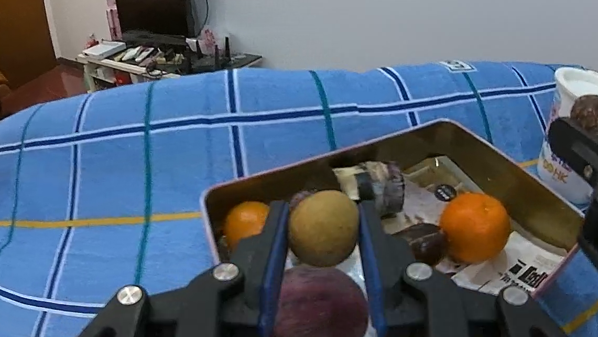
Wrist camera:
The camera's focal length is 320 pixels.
- the purple fruit at 319,318 camera range: 116 mm.
- estimated width of the small round tan fruit at 324,234: 24 mm.
- farther item, the open tin at 515,163 vs the blue plaid cloth at 122,150: The blue plaid cloth.
